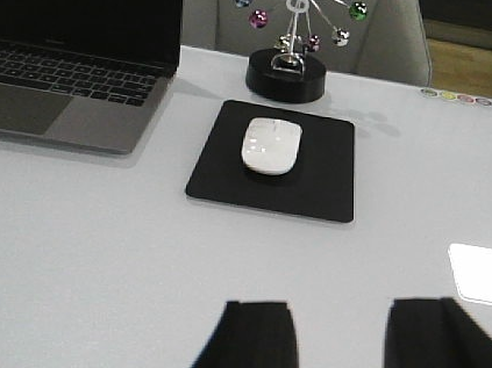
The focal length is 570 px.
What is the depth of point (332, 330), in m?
0.441
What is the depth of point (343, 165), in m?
0.634
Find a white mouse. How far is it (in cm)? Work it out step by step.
Position in the image: (270, 145)
Edge pixels: (243, 140), (296, 151)
Size in pixels = sqrt((296 - 243)^2 + (151 - 140)^2) = 54 px
Real size: about 5.7 cm
Distance from the camera = focal length * real size / size in pixels = 570 * 5.7 / 54 = 60.2 cm
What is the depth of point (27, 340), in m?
0.386
